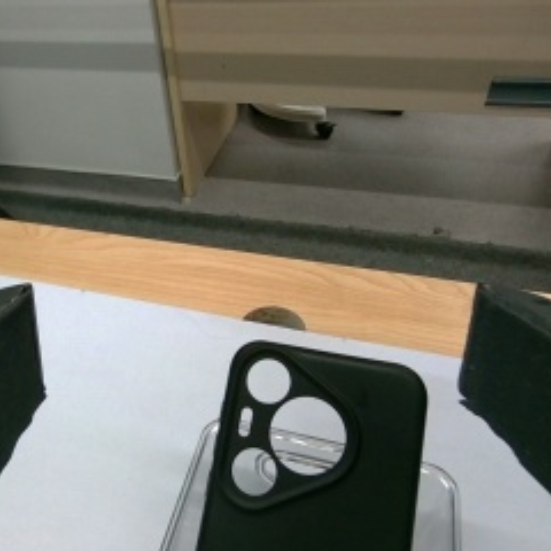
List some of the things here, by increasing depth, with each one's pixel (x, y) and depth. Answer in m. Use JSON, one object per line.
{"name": "black phone case", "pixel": [366, 501], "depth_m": 0.180}
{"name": "clear plastic stand", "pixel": [437, 508], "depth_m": 0.181}

